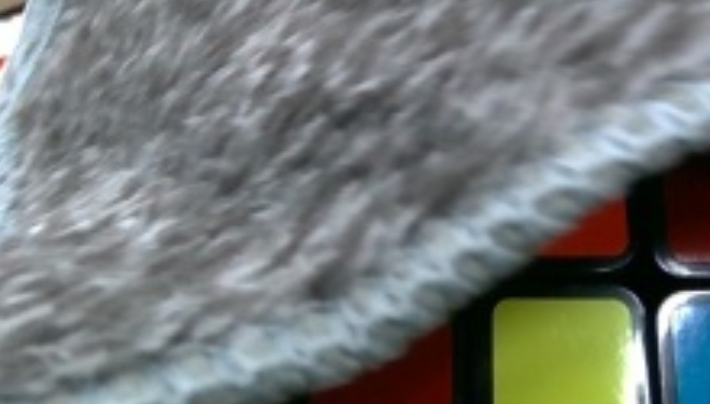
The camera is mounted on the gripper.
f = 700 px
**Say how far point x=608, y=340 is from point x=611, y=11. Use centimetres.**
It comes to 4.0 centimetres.

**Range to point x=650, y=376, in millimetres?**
Roughly 82 millimetres from the viewpoint.

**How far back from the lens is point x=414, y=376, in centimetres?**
Close to 8.8 centimetres.

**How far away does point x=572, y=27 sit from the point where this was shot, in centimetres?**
8.1 centimetres or so.

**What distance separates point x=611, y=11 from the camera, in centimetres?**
Close to 8.0 centimetres.

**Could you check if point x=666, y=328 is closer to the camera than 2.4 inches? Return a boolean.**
false

